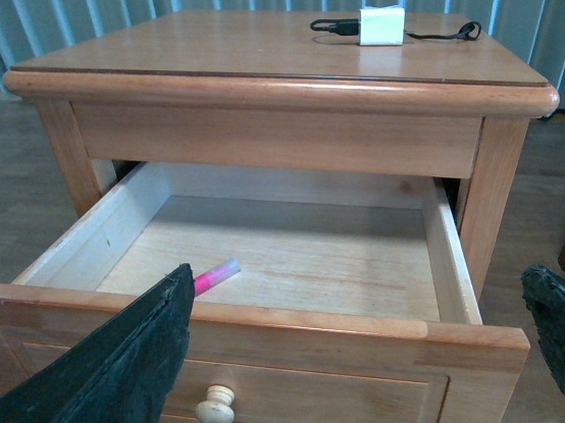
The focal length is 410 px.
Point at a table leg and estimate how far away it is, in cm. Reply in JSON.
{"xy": [485, 194], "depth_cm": 38.5}
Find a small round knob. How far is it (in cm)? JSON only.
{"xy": [209, 407], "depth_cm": 26.3}
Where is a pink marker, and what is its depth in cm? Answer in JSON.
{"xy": [218, 274], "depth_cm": 41.1}
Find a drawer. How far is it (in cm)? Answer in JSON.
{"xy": [347, 318], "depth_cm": 24.1}
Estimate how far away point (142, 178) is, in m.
0.48
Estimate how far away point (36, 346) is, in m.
0.28
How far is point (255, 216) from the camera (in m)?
0.52
